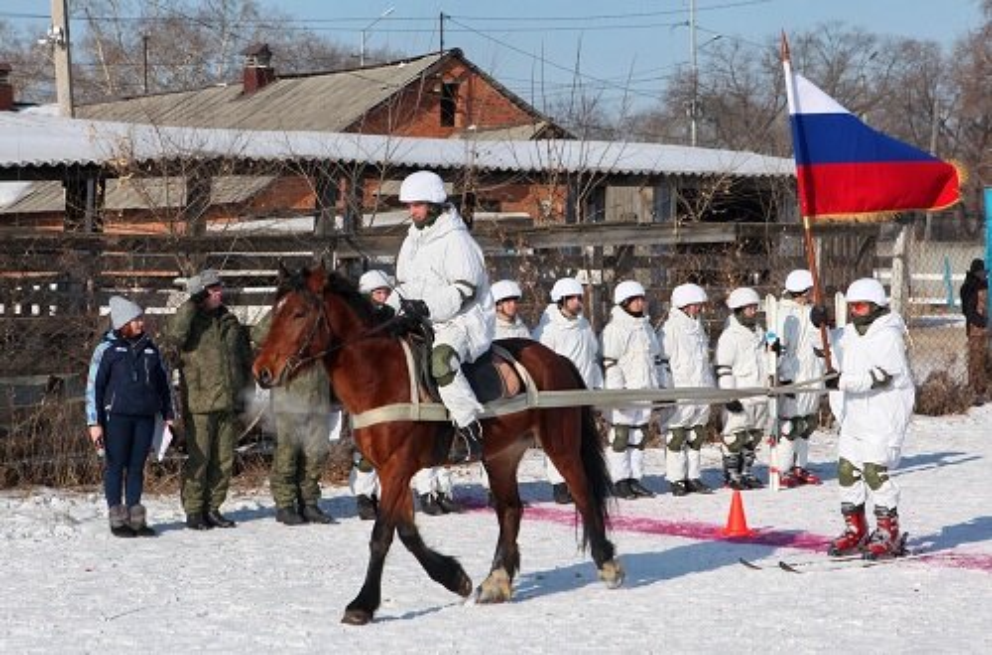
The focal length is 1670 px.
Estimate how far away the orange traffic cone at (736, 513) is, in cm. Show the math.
Opposite edges: (737, 489), (737, 538)
Physical size: about 38.9 cm
Apparent size = 538 - 489 = 49 px
Distance = focal length * physical size / apparent size = 1670 * 38.9 / 49 = 1325.8 cm
